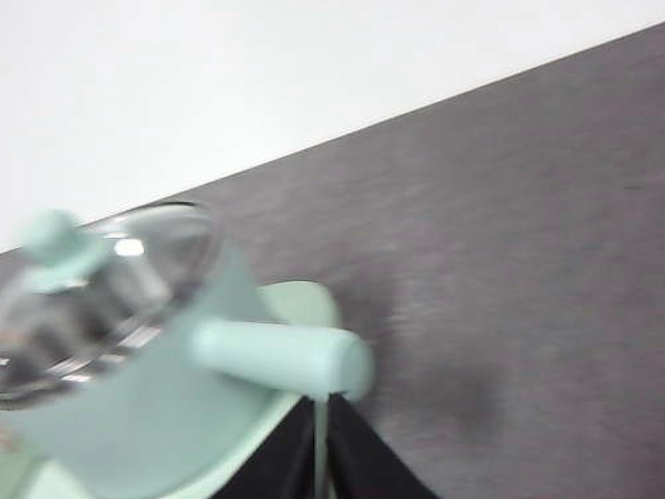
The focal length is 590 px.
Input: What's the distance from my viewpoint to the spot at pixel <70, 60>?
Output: 756 millimetres from the camera.
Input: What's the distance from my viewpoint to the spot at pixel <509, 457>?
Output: 301 millimetres from the camera.
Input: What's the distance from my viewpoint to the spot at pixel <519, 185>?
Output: 499 millimetres from the camera.
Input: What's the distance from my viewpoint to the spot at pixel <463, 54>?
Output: 682 millimetres from the camera.
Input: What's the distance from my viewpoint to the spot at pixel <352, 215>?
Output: 577 millimetres from the camera.
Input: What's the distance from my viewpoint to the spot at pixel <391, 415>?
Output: 355 millimetres from the camera.
